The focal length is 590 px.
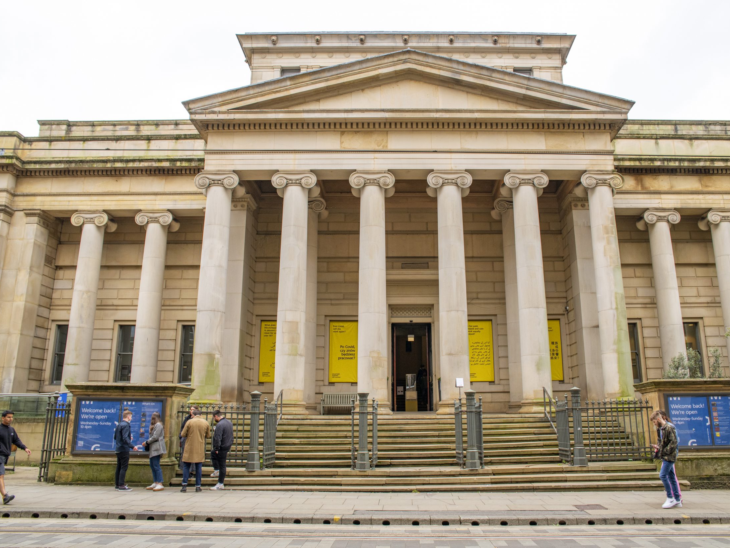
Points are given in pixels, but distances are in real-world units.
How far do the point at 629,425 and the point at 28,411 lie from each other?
17744 millimetres

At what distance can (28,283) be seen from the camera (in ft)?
77.9

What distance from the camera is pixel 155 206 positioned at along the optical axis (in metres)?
24.0

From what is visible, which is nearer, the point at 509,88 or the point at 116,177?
the point at 509,88

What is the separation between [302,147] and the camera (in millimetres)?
20598

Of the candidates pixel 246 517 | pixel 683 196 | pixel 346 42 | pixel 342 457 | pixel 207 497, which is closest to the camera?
pixel 246 517

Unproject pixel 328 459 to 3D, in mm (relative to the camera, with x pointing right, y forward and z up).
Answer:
(-897, 14663, -4585)

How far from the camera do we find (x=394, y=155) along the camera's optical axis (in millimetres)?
20477

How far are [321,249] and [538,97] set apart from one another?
34.8 feet

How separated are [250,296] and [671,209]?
17.3m

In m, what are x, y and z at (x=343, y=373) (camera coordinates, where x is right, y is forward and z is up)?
(-0.85, 24.06, -4.06)

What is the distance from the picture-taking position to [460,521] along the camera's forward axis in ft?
30.9

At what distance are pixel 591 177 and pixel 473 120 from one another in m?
4.53

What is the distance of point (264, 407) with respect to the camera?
14.8 metres

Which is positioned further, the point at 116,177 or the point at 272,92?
the point at 116,177

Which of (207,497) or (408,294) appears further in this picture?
(408,294)

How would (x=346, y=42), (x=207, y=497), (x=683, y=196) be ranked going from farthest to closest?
(x=346, y=42)
(x=683, y=196)
(x=207, y=497)

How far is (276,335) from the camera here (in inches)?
833

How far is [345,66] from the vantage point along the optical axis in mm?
20345

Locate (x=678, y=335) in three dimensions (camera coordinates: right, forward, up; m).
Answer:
(11.65, 21.57, -2.30)

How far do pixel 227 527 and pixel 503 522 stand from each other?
434 cm

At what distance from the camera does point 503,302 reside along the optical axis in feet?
80.3

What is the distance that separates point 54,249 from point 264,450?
55.5 ft
